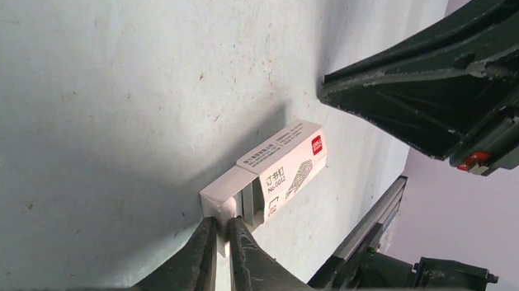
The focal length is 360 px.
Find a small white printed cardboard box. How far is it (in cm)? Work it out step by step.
Location: (280, 165)
Endpoints: (248, 153), (287, 200)
Size in pixels = √((287 - 248)² + (200 - 153)²) = 61 px
Real size ≈ 3.0 cm
Distance from the camera = focal length × real size / size in pixels = 360 × 3.0 / 61 = 17.7 cm
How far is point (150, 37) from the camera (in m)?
0.106
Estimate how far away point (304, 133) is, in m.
0.177
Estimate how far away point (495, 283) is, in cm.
38.7
